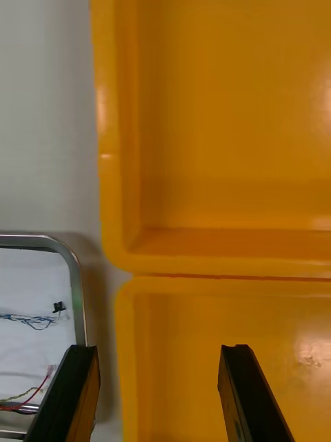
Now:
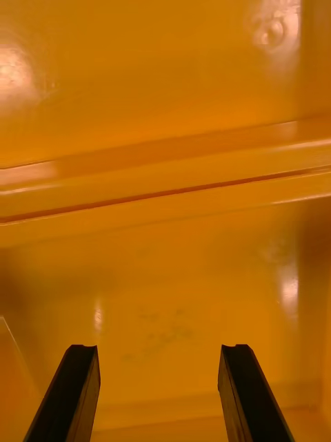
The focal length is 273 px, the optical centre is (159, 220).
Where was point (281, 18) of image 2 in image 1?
out of view
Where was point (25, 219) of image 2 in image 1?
[252, 280]
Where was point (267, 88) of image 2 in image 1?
out of view
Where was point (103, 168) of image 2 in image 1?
[314, 256]
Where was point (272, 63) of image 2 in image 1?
out of view
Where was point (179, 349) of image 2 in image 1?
[289, 401]
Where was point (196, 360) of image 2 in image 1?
[301, 415]
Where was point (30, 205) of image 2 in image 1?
[260, 272]
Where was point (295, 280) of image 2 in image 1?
out of view
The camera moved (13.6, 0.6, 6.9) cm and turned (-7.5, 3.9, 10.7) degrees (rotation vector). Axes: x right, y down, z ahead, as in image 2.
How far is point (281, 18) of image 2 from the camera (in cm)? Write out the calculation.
Same point in image 1: out of view, so can't triangulate
Depth ≈ 17.0 cm
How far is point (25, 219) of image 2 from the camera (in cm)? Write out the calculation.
Same point in image 1: (252, 280)
Lens distortion: small
Corrected for the turn = (252, 280) rotated by (7.5, -3.9, -10.7) degrees = (236, 227)
Parallax in x = 236 − 25 = 211 px
Pixels from centre = 236 − 159 = 77 px
Depth = (focal length × move right − pixels from centre × move ahead) / parallax = (273 × 13.6 − 77 × 6.9) / 211 = (3712.8 − 531.3) / 211 = 3181.5 / 211 = 15.1 cm
